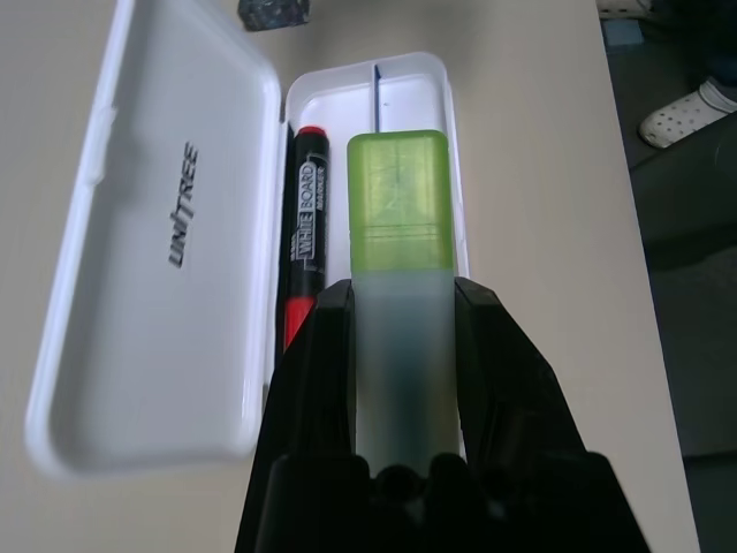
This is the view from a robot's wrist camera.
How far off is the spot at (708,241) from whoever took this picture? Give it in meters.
0.348 metres
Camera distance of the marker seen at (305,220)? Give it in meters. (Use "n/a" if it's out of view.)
0.213 metres
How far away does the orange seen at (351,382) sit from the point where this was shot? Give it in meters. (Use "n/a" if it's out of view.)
n/a
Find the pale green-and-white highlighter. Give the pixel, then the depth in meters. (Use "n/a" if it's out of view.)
(397,196), 0.115 metres
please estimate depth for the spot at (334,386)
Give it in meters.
0.084 metres
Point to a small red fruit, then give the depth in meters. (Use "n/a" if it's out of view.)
n/a
